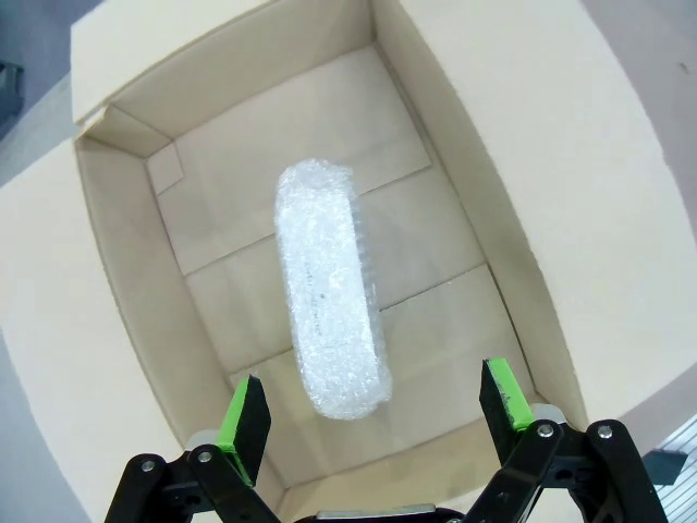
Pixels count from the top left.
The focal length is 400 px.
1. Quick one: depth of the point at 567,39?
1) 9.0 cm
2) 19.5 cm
2
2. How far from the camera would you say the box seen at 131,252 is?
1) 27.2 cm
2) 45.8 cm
1
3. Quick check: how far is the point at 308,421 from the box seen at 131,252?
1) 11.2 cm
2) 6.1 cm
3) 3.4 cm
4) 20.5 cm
4
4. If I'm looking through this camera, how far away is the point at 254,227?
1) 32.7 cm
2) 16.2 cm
1
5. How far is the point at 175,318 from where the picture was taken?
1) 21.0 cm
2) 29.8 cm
2
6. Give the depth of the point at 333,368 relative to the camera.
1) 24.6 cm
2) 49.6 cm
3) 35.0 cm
1
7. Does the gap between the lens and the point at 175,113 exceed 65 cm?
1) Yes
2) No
2
